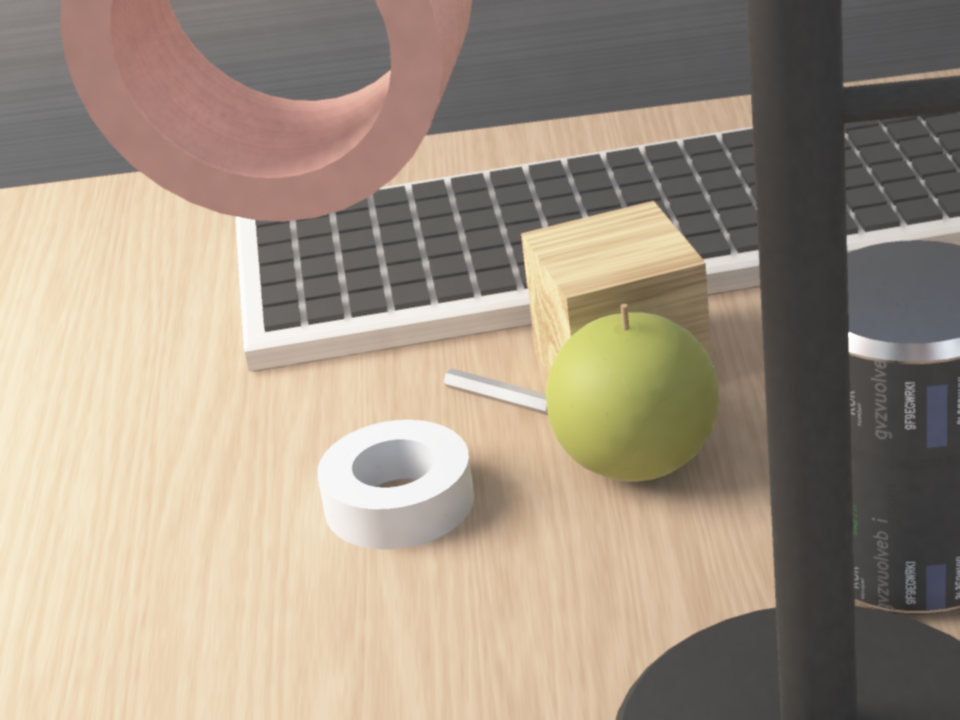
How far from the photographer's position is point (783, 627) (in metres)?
0.608

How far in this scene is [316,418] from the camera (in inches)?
33.33

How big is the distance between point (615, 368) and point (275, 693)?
17.0 cm

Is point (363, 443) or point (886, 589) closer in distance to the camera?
point (886, 589)

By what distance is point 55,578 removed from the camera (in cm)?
77.4

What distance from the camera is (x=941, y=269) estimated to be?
677 mm

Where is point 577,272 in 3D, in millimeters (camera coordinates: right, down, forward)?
(39, -35, 808)

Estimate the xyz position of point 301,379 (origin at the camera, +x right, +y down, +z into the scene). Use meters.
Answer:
(-0.076, 0.008, 0.874)

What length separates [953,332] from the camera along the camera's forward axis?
2.114ft

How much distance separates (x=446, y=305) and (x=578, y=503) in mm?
143

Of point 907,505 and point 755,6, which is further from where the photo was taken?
point 907,505

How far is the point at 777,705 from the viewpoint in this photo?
0.650m

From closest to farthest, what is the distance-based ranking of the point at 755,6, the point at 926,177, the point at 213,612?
the point at 755,6, the point at 213,612, the point at 926,177

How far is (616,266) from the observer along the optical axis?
31.81 inches

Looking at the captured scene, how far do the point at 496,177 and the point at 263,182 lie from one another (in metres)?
0.424

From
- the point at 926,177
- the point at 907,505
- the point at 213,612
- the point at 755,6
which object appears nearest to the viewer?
the point at 755,6

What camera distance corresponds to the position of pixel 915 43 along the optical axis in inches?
45.10

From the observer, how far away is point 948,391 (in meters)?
0.646

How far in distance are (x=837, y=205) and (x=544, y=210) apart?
0.418 meters

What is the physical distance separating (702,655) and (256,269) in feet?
1.119

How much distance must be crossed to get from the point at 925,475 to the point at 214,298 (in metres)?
0.391

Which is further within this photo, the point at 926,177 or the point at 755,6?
the point at 926,177

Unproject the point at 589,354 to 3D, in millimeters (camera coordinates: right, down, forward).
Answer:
(41, -2, 757)
